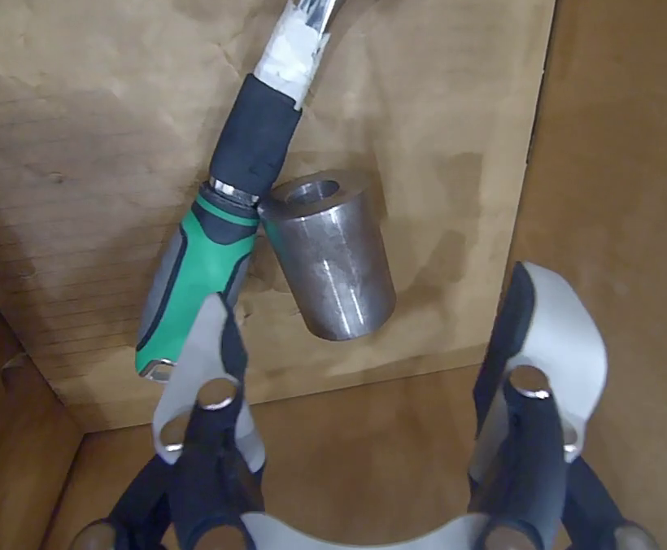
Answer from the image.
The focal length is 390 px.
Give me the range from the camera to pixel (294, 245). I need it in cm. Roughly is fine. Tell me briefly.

Estimated at 13 cm.

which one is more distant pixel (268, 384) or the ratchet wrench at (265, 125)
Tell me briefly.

Probably pixel (268, 384).

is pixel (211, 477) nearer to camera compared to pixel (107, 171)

yep

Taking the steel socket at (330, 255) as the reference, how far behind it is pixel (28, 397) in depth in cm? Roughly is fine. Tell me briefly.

Around 4 cm, I think.

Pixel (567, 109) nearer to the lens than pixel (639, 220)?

nope

